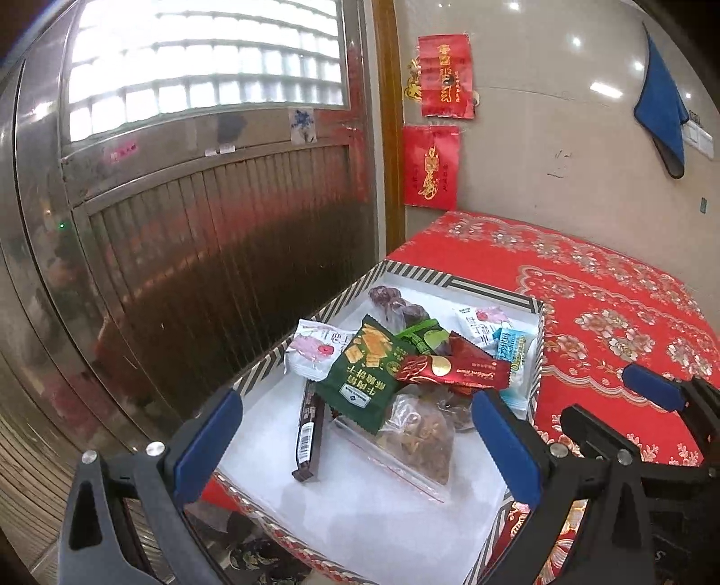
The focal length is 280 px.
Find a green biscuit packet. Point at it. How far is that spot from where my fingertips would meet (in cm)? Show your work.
Where the fingertips would meet: pixel (355, 381), depth: about 13.1 cm
Green biscuit packet: pixel (361, 384), depth: about 19.1 cm
Forward = object depth - fingertip depth = 19.1 - 13.1 = 6.0 cm
Right of the fingertips: about 0.4 cm
Down from the fingertips: about 1.8 cm
Total distance = sqrt(forward^2 + right^2 + down^2) = sqrt(6.0^2 + 0.4^2 + 1.8^2) = 6.3 cm
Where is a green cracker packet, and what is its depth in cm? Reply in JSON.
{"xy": [428, 336], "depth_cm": 25.6}
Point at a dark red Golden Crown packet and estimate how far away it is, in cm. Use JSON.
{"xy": [466, 374], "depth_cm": 18.1}
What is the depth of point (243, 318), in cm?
51.2
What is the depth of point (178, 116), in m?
0.269
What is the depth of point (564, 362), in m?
0.246
